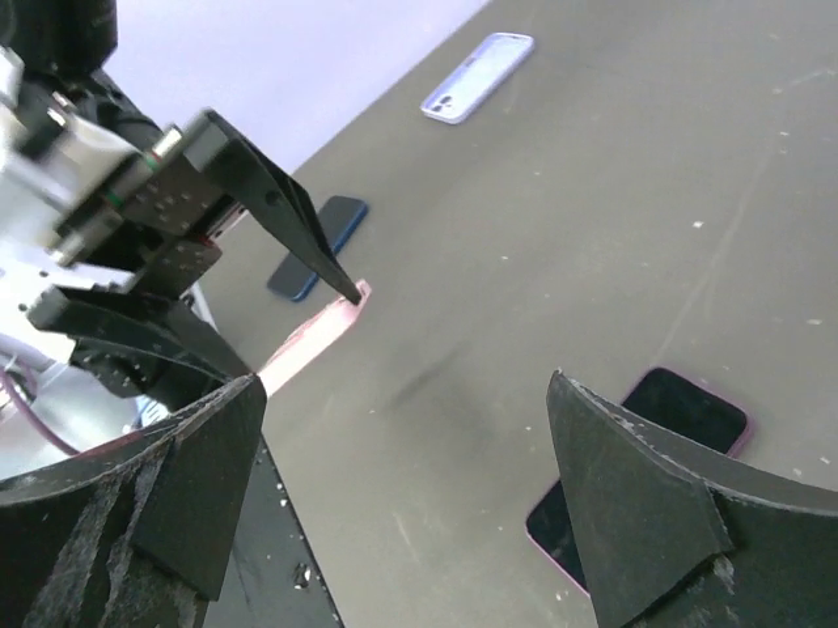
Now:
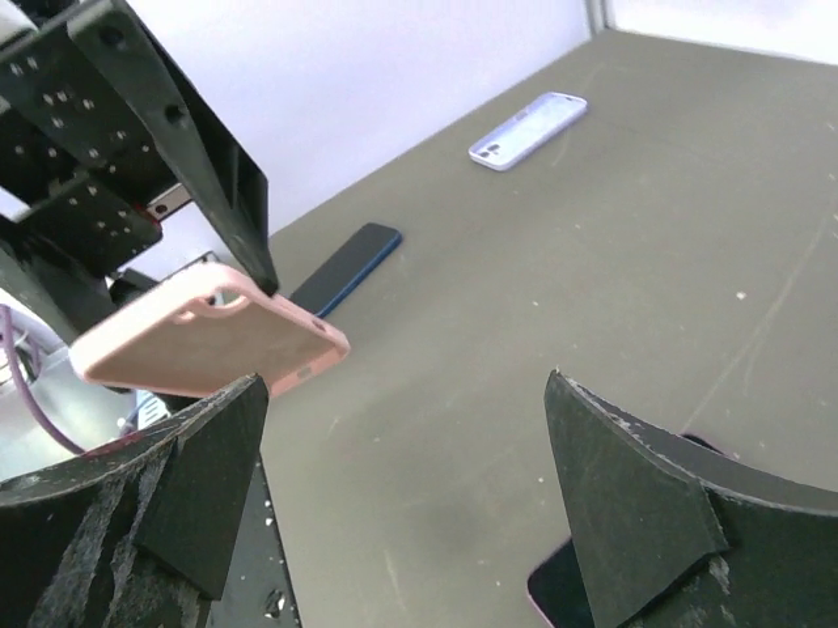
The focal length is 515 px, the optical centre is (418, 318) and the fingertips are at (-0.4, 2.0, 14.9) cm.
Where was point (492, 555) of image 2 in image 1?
[493, 503]
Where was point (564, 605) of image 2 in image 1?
[560, 537]
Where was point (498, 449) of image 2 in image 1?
[487, 404]
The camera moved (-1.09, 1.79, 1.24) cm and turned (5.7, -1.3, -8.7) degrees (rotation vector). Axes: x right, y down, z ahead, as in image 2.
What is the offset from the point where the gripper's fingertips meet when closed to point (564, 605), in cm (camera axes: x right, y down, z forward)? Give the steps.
Same point in image 1: (560, 537)
Lens distortion: small
With the camera's turn undone = (560, 537) rotated by (-5.7, 1.3, 8.7) degrees = (539, 623)
Parallax in x = 539 − 564 = -25 px
Pixels from centre = 539 − 418 = 121 px
Depth = (focal length × move right − pixels from centre × move ahead) ÷ parallax = (515 × (-1.09) − 121 × 1.24) ÷ (-25) = (-561.35 − 150.04) ÷ (-25) = -711.39 ÷ (-25) = 28.5 cm
Right of the camera ≈ 8.2 cm
Down from the camera ≈ 16.1 cm
Offset = (right, down, depth) − fingertips = (8.2, 16.1, 28.5) − (-0.4, 2.0, 14.9) = (8.6, 14.1, 13.6) cm
If I closed now, would that point be between the fingertips? no
